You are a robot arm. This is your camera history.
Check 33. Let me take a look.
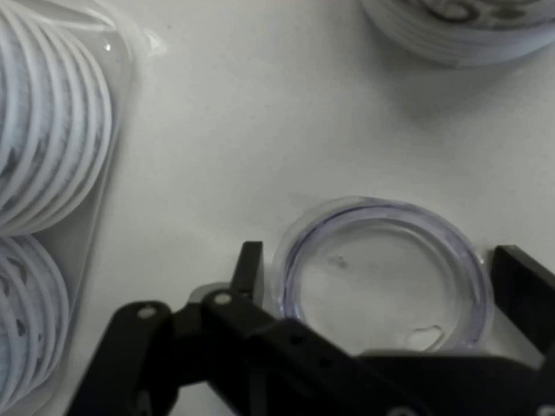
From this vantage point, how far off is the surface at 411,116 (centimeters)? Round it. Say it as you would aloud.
Fifteen centimetres
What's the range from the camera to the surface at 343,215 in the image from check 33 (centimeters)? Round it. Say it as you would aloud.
Sixteen centimetres
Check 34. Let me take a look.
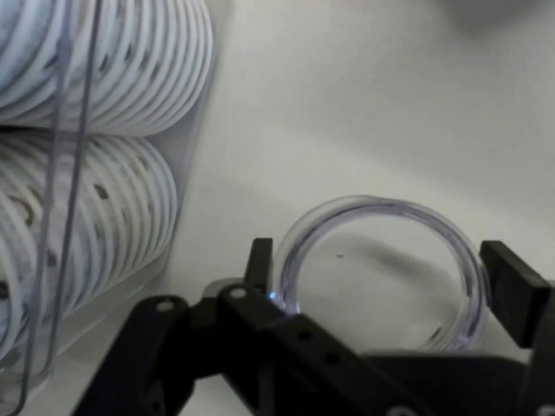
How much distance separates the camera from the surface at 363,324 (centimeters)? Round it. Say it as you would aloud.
Twenty-two centimetres
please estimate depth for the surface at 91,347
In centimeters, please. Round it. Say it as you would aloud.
Thirty-one centimetres
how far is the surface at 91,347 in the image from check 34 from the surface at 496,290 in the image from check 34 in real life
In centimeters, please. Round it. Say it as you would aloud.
Twenty-seven centimetres
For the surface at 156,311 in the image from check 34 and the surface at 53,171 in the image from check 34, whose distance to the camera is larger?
The surface at 53,171 in the image from check 34
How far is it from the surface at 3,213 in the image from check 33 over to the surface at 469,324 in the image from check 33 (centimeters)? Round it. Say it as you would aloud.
Seventeen centimetres
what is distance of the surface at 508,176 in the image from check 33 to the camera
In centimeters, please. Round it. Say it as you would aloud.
Fifteen centimetres
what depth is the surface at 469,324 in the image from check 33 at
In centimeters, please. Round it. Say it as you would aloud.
Sixteen centimetres
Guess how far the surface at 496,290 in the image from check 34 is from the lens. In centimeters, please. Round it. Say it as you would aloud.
Fourteen centimetres
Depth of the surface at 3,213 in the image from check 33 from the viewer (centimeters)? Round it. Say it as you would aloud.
Fourteen centimetres
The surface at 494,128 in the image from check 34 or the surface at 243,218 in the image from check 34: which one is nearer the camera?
The surface at 494,128 in the image from check 34
